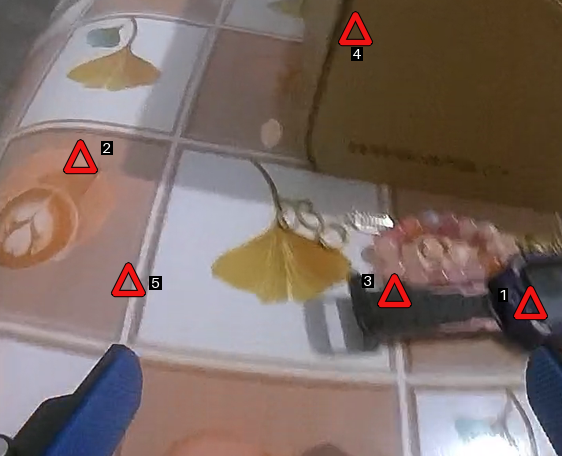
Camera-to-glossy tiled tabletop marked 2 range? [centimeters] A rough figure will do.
21cm.
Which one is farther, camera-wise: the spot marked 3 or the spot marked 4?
The spot marked 3.
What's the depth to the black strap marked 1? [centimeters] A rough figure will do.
18cm.
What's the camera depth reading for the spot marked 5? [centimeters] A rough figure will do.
18cm.
